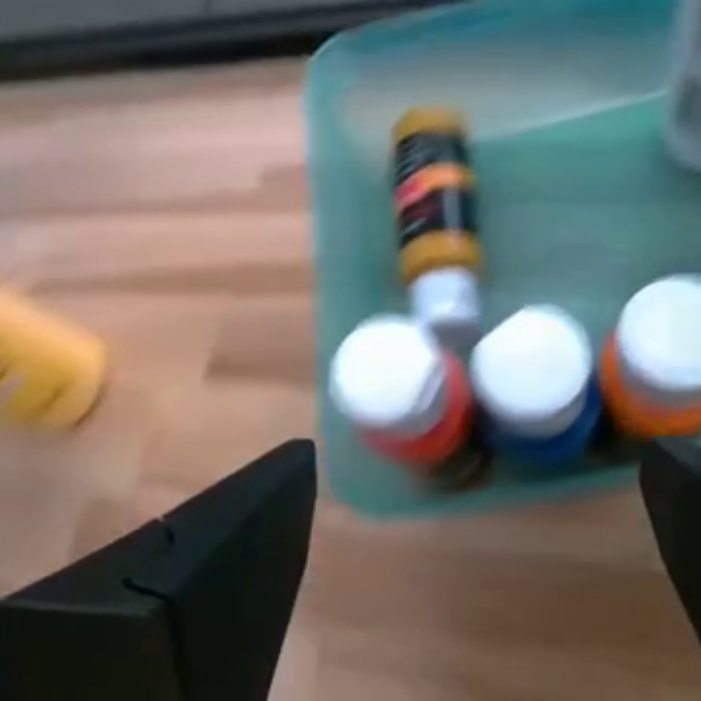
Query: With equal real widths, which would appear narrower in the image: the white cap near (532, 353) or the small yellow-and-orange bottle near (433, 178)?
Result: the small yellow-and-orange bottle
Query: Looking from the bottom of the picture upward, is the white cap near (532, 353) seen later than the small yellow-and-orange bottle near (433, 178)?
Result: no
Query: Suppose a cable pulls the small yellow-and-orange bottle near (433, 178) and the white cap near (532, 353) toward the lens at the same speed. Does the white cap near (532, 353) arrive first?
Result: yes
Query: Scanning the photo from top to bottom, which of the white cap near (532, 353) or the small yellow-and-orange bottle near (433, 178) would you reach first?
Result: the small yellow-and-orange bottle
